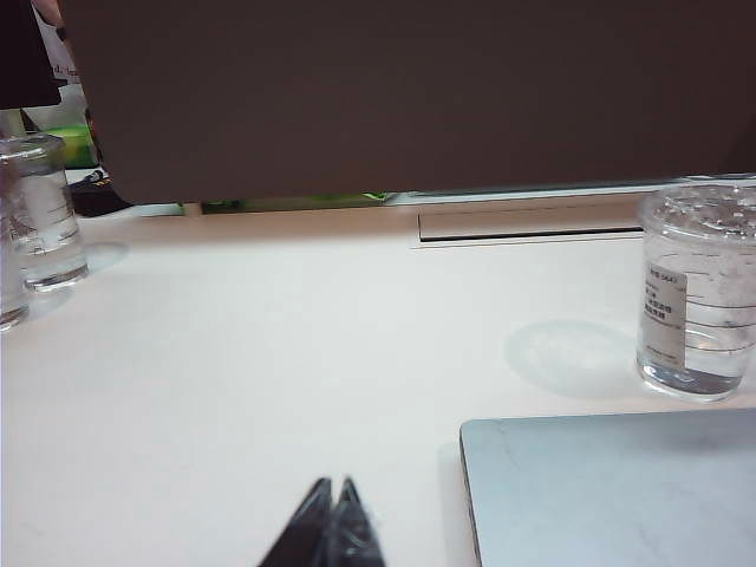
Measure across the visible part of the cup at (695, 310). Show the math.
True size ≈ 13.7 cm
Edge pixels: (695, 398), (697, 186)
Size in the image = √((697 − 695)² + (398 − 186)²) = 212 px
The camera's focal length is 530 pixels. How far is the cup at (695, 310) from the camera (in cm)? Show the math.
Distance from the camera = focal length × true size / size in the image = 530 × 13.7 / 212 = 34.2 cm
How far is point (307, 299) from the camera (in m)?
0.51
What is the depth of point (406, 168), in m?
0.71
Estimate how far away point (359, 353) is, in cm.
42.1
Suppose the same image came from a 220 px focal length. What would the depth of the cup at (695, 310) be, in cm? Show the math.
Distance from the camera = focal length × true size / size in the image = 220 × 13.7 / 212 = 14.2 cm
